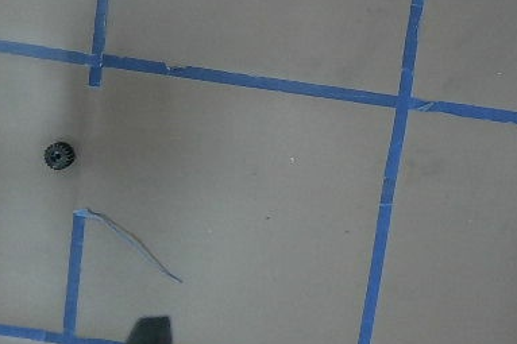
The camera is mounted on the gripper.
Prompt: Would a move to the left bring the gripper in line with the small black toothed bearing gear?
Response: Yes.

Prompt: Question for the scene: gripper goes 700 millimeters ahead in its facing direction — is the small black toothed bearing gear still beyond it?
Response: No.

